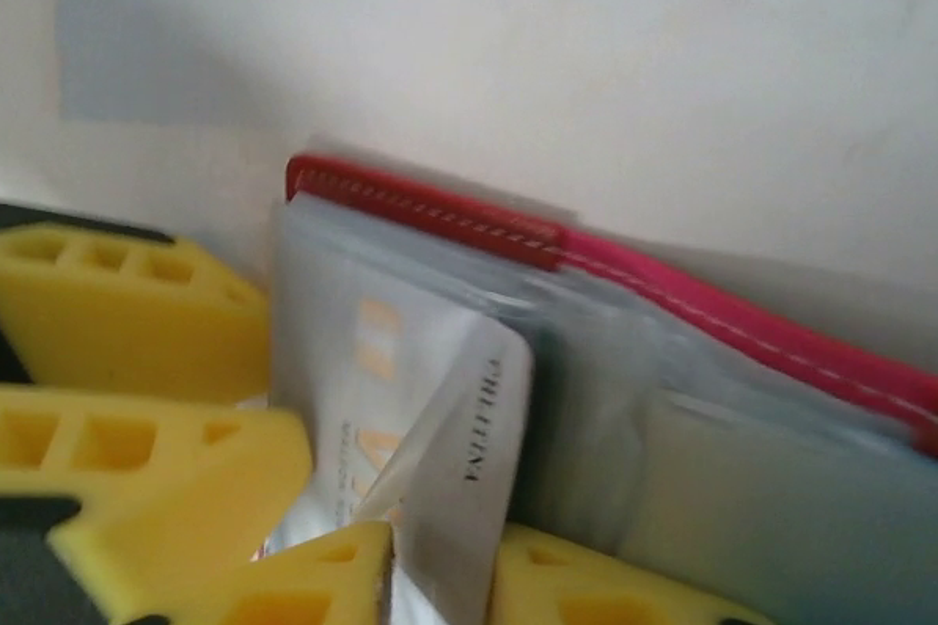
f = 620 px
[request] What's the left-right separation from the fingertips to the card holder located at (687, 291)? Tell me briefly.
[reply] It comes to 1.1 in right.
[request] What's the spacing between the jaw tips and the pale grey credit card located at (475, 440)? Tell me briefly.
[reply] 0.8 in from the fingertips.
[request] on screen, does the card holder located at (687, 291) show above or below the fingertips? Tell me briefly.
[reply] In the photo, the card holder located at (687, 291) is above the fingertips.
